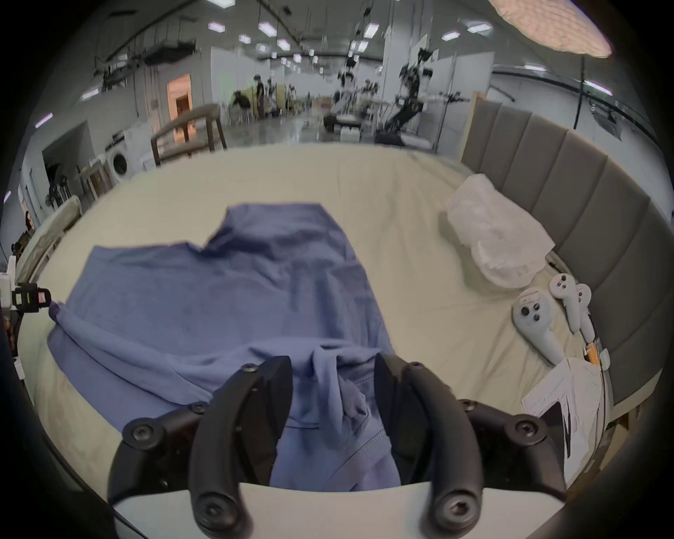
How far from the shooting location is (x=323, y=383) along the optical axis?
0.474ft

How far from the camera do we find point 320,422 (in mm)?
132

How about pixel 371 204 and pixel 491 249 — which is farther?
pixel 371 204

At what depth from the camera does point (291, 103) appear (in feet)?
16.27

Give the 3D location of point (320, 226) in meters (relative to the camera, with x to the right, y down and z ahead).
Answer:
(-0.025, -0.064, 0.288)

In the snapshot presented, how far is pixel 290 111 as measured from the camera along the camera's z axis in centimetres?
520.1

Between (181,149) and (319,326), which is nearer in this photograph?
(319,326)

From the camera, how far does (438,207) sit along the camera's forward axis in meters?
0.39

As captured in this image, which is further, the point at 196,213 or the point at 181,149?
the point at 181,149

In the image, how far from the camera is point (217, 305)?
208mm

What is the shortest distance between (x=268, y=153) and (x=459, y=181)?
0.66 metres

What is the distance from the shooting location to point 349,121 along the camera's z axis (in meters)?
2.91

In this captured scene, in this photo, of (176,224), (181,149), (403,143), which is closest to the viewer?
(176,224)

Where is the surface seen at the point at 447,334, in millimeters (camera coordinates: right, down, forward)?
(127, 74, 201)

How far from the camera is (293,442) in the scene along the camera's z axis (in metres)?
0.12

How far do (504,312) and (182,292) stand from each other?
0.45m

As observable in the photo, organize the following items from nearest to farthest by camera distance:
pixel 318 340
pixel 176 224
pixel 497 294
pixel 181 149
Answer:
pixel 318 340, pixel 497 294, pixel 176 224, pixel 181 149

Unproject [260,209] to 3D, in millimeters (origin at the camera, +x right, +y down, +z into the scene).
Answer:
(-112, -88, 268)

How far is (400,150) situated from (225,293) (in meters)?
0.85

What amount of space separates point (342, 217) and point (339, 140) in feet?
10.35

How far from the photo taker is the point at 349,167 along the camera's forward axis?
50.9 centimetres

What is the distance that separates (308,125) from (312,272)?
498.5cm

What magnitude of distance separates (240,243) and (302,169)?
33.7 centimetres
